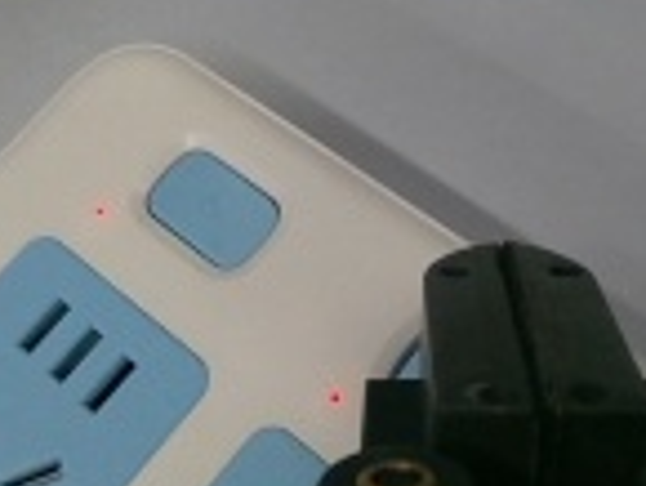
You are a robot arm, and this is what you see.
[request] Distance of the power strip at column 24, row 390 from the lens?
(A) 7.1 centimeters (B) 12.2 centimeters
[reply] (B) 12.2 centimeters
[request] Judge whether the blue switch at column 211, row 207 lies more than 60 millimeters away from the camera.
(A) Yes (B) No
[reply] (A) Yes
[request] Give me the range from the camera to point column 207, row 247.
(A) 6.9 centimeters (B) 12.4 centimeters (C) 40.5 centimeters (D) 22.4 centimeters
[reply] (B) 12.4 centimeters
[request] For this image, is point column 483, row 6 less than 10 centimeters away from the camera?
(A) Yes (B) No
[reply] (B) No
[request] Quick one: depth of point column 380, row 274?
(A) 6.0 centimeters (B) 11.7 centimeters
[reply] (B) 11.7 centimeters
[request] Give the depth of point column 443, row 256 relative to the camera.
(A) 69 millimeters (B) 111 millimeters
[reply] (B) 111 millimeters
